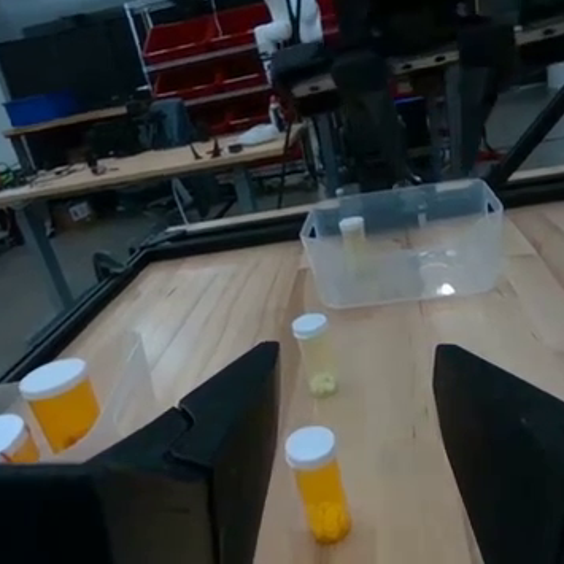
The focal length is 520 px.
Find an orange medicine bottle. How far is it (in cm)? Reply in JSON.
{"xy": [310, 447], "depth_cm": 26.2}
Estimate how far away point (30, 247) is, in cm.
290.2
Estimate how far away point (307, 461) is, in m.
0.256
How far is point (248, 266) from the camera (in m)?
0.695
